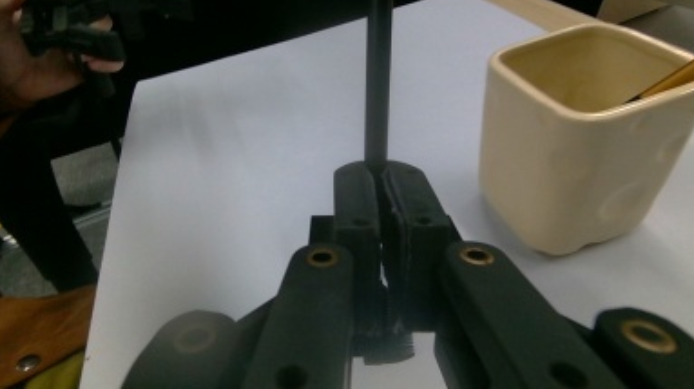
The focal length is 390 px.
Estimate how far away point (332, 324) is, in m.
0.054
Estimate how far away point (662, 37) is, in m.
1.463
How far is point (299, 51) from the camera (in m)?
0.527
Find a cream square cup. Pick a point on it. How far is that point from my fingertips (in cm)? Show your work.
Where the fingertips would meet: pixel (371, 201), depth ≈ 11.2 cm
Cream square cup: pixel (578, 149), depth ≈ 18.2 cm
Ahead = object depth - fingertip depth = 18.2 - 11.2 = 7.0 cm
Right of the fingertips ≈ 10.3 cm
Down from the fingertips ≈ -1.9 cm
Distance = √(ahead² + right² + down²) = √(7.0² + 10.3² + (-1.9)²) = 12.6 cm
